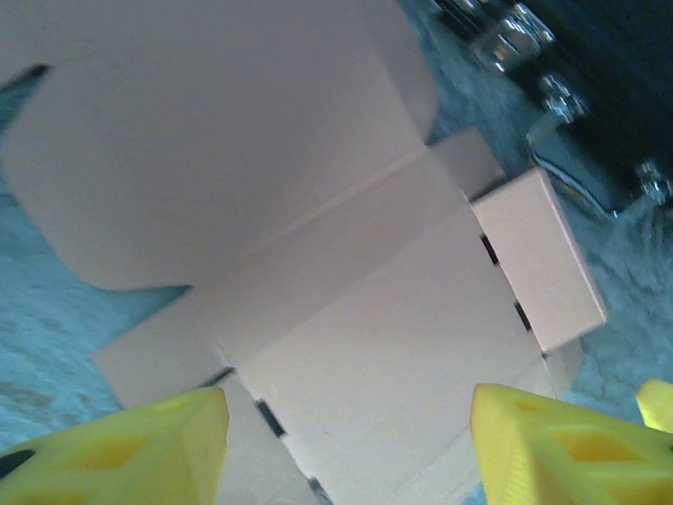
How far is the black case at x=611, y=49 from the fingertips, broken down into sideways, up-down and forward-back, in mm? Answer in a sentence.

The fingertips need to go 136 millimeters to the right, 75 millimeters up and 168 millimeters forward.

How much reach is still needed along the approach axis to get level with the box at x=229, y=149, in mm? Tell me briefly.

Still 127 millimeters.

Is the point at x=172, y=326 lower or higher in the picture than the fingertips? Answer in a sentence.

The point at x=172, y=326 is higher in the picture.

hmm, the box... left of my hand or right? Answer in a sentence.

For the box, it's left.

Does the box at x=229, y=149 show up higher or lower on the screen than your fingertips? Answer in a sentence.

In the 2D image, the box at x=229, y=149 appears higher than the fingertips.

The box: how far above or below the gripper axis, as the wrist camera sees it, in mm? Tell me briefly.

Just 32 millimeters up.

